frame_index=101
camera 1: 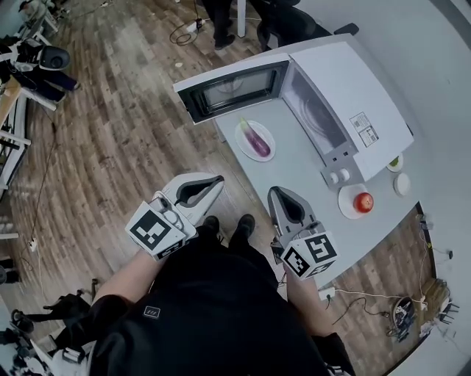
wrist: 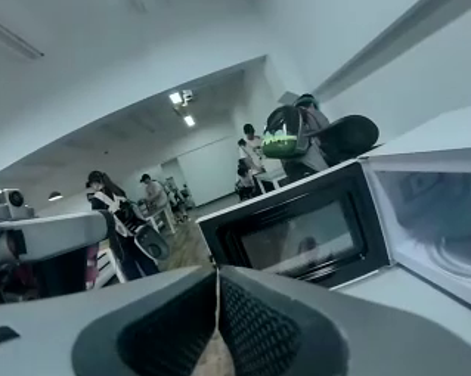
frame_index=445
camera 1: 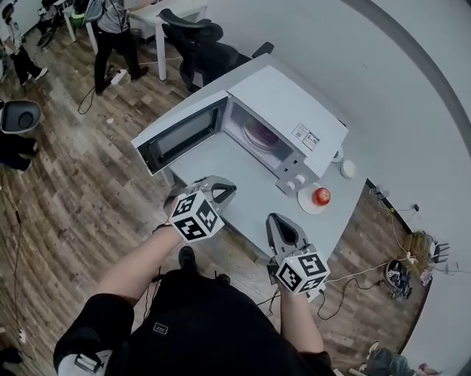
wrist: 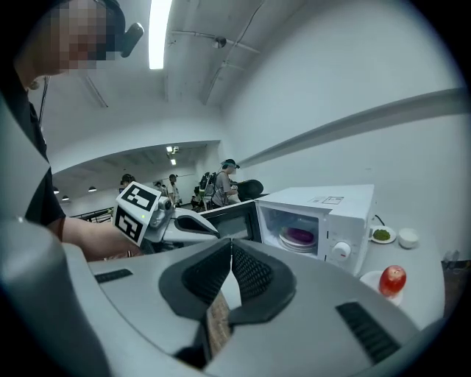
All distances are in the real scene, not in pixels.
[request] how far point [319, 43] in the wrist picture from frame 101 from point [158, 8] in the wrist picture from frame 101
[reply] about 6.8ft
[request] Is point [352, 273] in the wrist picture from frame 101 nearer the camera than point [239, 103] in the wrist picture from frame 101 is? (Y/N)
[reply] Y
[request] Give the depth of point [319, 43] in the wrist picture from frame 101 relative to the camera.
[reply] about 5.6ft
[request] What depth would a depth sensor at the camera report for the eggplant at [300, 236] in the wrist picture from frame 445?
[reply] about 1.3ft
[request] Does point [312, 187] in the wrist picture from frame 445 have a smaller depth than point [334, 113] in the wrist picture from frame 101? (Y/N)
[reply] Y
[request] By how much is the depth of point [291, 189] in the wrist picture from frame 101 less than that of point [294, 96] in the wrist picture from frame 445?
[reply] 1.9ft
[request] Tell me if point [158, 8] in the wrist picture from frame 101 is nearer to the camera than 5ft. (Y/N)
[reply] N
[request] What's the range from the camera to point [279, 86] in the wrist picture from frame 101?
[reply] about 8.2ft
